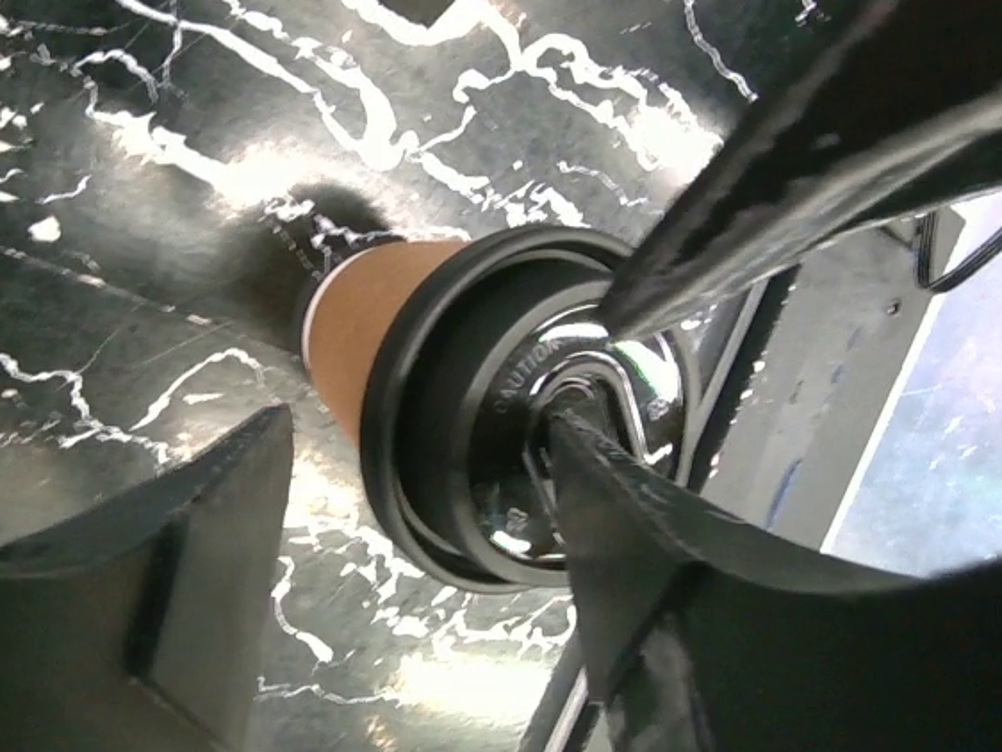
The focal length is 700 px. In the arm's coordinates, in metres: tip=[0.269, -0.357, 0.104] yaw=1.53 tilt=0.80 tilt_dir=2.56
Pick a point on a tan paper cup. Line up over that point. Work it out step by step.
Tan paper cup: pixel (353, 307)
Spot straight below the gripper: (425, 429)
Error right in the picture ~ 0.001 m
Error up in the picture ~ 0.020 m
Picture right, in the arm's axes = (cos(yaw), sin(yaw)) = (cos(1.53), sin(1.53)) = (0.041, 0.999)
Picture up, in the arm's axes = (-sin(yaw), cos(yaw)) = (-0.999, 0.041)
Move = error right * picture right + error up * picture up = 0.001 * (0.041, 0.999) + 0.020 * (-0.999, 0.041) = (-0.020, 0.002) m
Goal = tip + move = (0.269, -0.357) + (-0.020, 0.002) = (0.249, -0.355) m
Distance to move = sqrt((-0.020)**2 + 0.002**2) = 0.02010 m
Lined up before moving (within 0.02 m)? 0.02010 >= 0.02, so no
